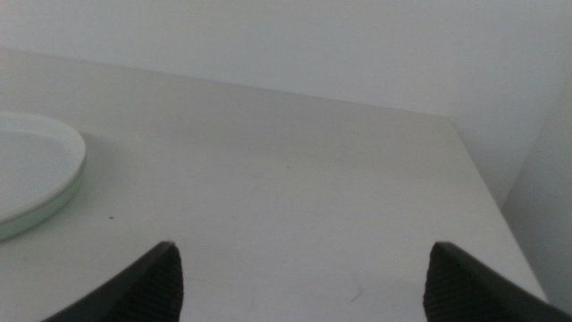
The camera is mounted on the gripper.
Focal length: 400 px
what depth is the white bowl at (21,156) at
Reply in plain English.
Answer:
Close to 38.5 cm.
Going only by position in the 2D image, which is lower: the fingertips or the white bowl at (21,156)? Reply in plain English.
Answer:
The fingertips are lower in the 2D image.
